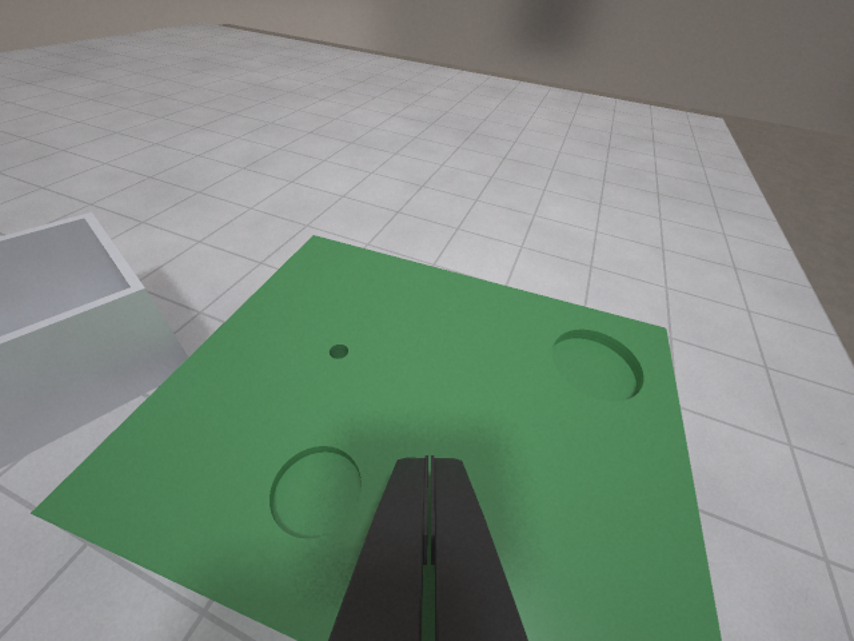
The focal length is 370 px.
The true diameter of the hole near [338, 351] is 7mm.
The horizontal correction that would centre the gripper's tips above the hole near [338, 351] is 55mm.
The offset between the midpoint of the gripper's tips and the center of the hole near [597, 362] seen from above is 78mm.
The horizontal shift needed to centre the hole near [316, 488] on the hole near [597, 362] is 104mm.
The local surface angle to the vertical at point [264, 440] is 90 degrees.
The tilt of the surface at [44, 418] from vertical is 0 degrees.
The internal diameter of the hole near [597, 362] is 33mm.
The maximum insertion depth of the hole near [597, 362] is 6mm.
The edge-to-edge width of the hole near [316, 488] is 24mm.
